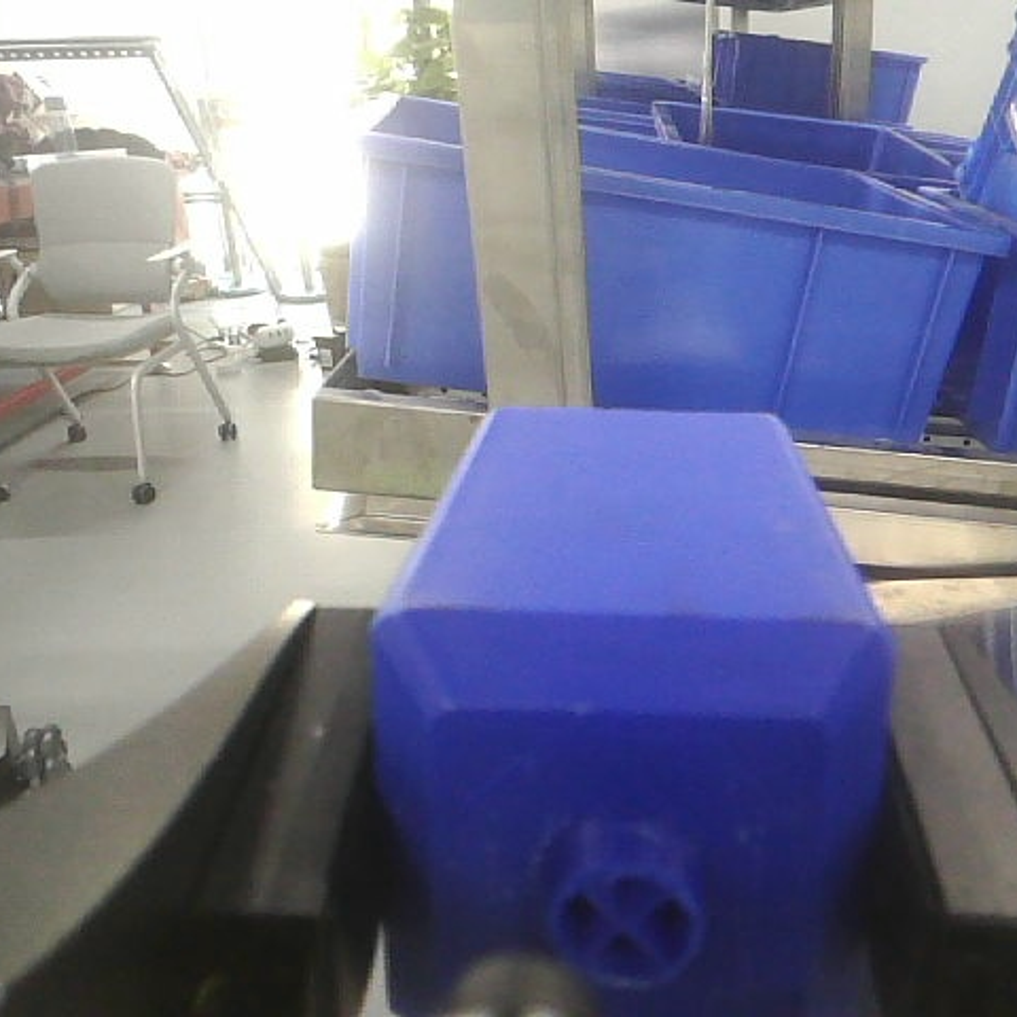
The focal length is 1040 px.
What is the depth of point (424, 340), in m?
0.707
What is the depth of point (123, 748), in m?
0.083
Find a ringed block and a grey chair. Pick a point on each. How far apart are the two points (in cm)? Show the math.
Ringed block: at (632, 549), depth ≈ 9.1 cm
Grey chair: at (92, 278), depth ≈ 253.0 cm
Gap in the image plane ≈ 128.3 cm
Depth gap = 253.0 − 9.1 = 243.9 cm
Total distance = √(gap in the image plane² + depth gap²) = √(128.3² + 243.9²) = 275.6 cm
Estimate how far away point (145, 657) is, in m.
1.834
